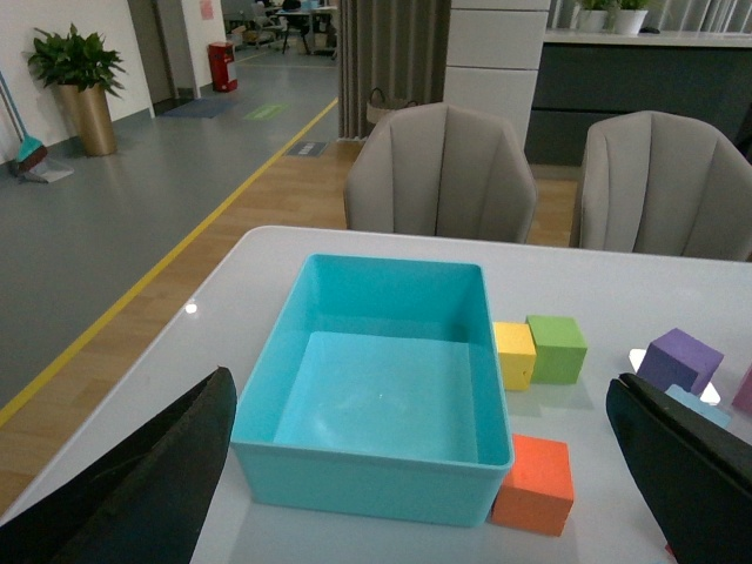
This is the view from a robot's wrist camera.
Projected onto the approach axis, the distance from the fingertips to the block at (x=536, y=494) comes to 0.178 meters.
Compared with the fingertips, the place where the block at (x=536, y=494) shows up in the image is lower.
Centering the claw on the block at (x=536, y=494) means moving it 0.128 meters to the right and 0.280 meters down.
